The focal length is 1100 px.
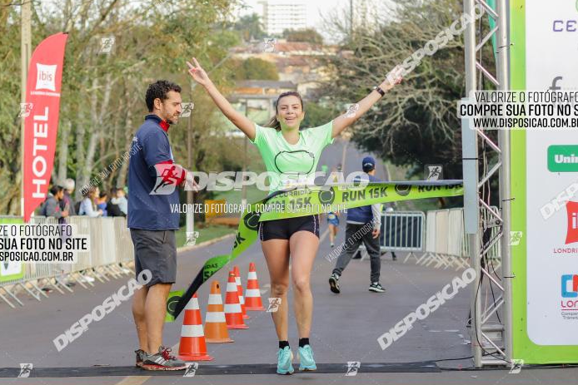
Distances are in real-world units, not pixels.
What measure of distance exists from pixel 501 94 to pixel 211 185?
4585cm

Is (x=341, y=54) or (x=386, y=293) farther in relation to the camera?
(x=341, y=54)

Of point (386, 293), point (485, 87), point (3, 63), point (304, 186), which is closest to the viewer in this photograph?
point (304, 186)

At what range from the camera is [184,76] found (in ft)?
159

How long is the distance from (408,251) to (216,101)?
19.9m

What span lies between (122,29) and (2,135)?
6.95m

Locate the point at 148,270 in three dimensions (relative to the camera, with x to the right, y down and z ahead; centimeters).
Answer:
(-105, 59, 818)

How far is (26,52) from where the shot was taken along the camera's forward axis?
22212 mm

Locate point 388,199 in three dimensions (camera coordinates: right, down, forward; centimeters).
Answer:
(75, 5, 831)

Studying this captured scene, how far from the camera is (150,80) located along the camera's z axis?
40988 mm

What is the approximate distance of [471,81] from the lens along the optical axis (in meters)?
7.98

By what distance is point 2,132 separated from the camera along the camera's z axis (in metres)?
25.5

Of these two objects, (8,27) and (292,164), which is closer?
(292,164)

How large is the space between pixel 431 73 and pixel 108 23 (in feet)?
37.9

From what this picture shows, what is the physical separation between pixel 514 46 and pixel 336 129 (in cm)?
143

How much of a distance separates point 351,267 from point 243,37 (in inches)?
1341

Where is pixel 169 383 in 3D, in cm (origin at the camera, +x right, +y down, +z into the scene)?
(-83, 133, 760)

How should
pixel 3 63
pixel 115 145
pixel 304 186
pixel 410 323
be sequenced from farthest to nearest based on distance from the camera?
pixel 115 145
pixel 3 63
pixel 410 323
pixel 304 186

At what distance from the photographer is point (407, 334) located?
10.6m

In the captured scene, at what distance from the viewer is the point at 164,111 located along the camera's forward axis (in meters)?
8.38

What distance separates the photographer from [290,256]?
838 centimetres

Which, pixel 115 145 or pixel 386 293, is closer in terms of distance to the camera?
pixel 386 293

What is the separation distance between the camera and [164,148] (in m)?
8.13
